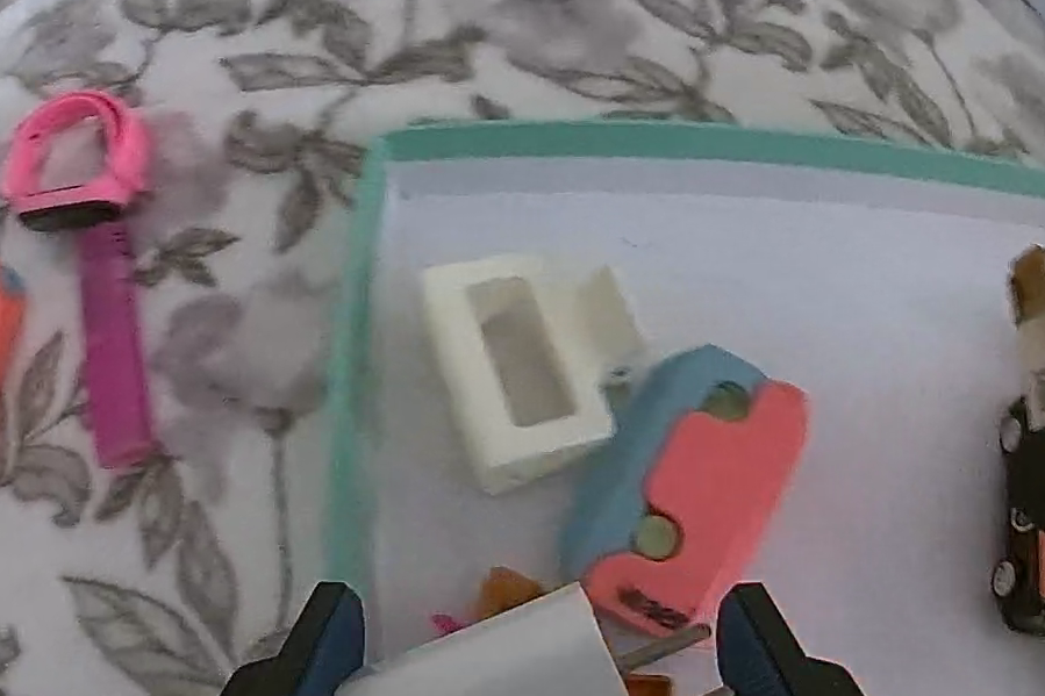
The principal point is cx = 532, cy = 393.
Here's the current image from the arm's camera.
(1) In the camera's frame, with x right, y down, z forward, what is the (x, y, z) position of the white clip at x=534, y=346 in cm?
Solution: (0.0, -1.6, 16.9)
